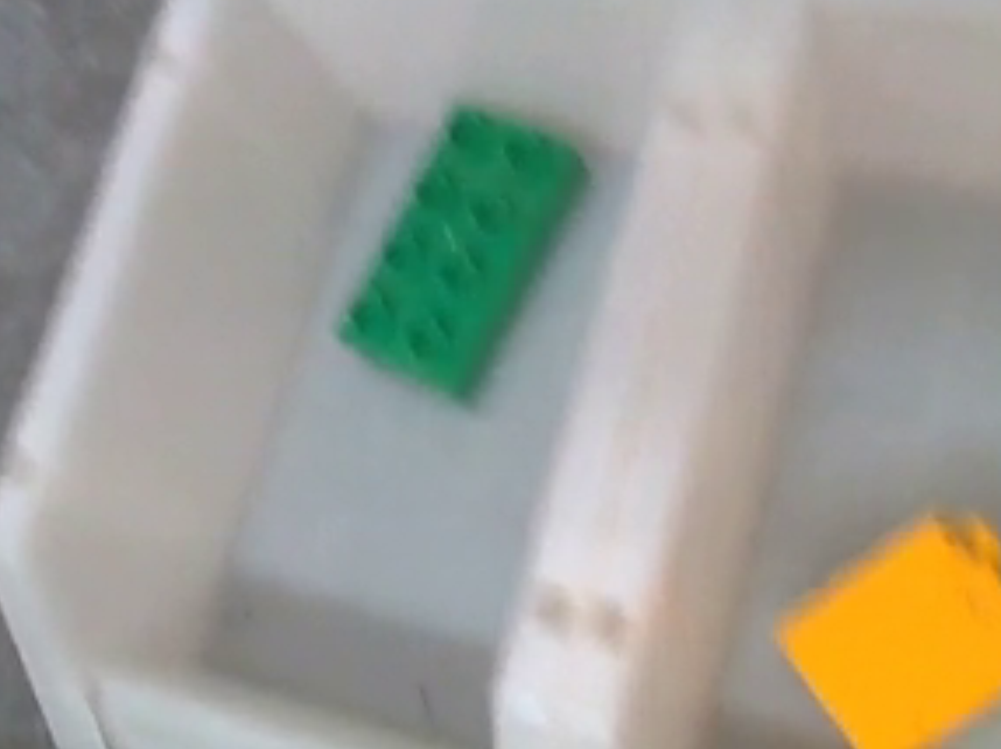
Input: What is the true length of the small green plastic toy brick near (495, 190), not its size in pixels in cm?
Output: In the real world, the longest dimension of the small green plastic toy brick near (495, 190) is about 6 centimetres.
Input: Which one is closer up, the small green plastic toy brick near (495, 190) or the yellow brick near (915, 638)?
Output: Weighing the small green plastic toy brick near (495, 190) against the yellow brick near (915, 638) for camera distance, the nearer is the yellow brick.
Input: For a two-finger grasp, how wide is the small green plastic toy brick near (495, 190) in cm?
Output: A grasp on the small green plastic toy brick near (495, 190) requires a jaw opening of about 3 centimetres.
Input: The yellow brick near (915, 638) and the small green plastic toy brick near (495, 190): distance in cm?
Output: Going straight from the yellow brick near (915, 638) to the small green plastic toy brick near (495, 190) covers 13 centimetres.
